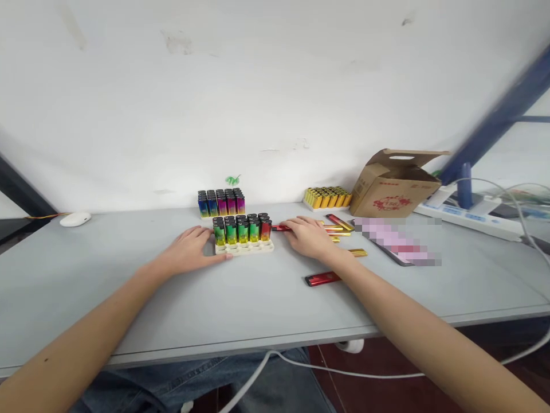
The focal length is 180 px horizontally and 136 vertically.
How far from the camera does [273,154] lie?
1.535ft

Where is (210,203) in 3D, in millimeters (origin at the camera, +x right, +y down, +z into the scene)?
(-161, -10, 430)

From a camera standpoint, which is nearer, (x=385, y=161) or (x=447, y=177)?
(x=385, y=161)

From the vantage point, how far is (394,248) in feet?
1.34

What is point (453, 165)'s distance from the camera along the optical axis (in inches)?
23.61

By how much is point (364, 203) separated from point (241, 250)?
0.35 metres

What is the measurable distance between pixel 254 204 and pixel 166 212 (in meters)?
0.26

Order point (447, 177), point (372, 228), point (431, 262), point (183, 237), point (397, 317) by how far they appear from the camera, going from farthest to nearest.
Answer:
point (447, 177) > point (372, 228) > point (431, 262) > point (183, 237) > point (397, 317)

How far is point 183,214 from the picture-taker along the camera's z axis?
0.46m

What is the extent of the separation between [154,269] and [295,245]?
0.25m

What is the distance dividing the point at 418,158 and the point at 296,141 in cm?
28.0

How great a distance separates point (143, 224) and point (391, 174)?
0.66 meters

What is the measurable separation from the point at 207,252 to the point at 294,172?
0.35m

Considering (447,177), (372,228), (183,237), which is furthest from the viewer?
(447,177)

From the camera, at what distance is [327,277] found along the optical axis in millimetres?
322

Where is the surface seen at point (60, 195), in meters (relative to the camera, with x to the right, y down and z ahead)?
(-0.586, -0.040, 0.417)

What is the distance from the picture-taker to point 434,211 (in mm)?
548

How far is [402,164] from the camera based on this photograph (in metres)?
0.49

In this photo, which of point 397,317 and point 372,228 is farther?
point 372,228

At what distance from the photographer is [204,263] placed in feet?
0.97

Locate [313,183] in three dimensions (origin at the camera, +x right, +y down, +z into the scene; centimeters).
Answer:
(10.8, -8.8, 55.9)

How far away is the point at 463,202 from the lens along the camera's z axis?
0.60 m
